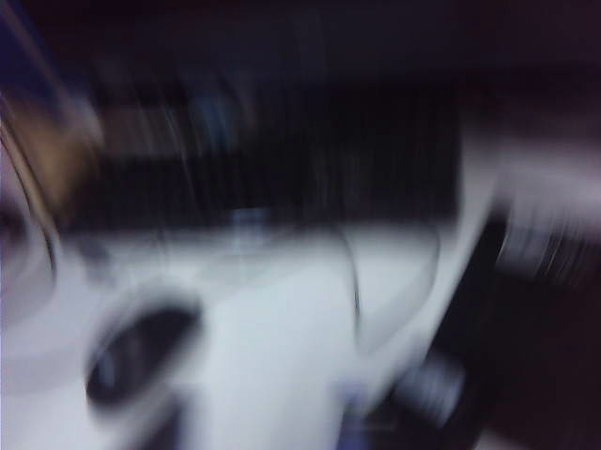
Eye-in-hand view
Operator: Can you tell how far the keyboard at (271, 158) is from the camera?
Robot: Its depth is about 485 millimeters.
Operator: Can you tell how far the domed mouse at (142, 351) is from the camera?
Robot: Its depth is about 383 millimeters.
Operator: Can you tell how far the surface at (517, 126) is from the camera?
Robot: Its depth is about 484 millimeters.
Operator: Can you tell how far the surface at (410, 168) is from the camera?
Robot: Its depth is about 424 millimeters.
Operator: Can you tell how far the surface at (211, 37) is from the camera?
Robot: Its depth is about 402 millimeters.
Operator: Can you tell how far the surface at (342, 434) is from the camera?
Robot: Its depth is about 294 millimeters.
